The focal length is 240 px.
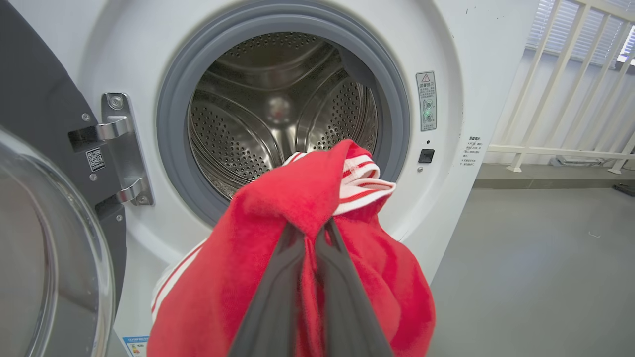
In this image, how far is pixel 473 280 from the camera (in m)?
0.727

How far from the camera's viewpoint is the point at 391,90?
307 mm

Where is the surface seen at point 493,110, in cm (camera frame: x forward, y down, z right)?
(33.4, -8.7, 24.8)

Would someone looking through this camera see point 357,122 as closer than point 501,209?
Yes

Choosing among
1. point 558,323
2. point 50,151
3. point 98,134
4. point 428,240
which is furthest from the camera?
point 558,323

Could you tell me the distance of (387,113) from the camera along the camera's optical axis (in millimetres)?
331

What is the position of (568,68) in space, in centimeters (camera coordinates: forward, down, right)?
(115.8, -53.4, 128.5)

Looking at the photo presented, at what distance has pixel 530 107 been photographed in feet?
4.151

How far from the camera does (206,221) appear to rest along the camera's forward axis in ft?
1.097

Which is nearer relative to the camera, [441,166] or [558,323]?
[441,166]

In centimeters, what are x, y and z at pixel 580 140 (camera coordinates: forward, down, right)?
(138.4, -19.6, 159.9)

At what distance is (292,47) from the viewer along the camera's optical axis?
51.3 cm

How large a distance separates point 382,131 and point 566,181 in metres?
1.678

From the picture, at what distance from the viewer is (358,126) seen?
2.193ft

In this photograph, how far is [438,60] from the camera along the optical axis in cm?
30.3

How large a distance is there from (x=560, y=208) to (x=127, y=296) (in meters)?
1.692

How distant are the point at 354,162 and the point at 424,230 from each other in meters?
0.339

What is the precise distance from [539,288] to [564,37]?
1.182m

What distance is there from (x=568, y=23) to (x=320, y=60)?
134.9cm

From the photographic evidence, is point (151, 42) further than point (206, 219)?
No

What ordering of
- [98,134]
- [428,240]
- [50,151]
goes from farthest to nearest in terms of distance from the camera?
[428,240] → [98,134] → [50,151]

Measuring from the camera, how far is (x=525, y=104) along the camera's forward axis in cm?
125.2

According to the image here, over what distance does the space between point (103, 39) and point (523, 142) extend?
5.858ft
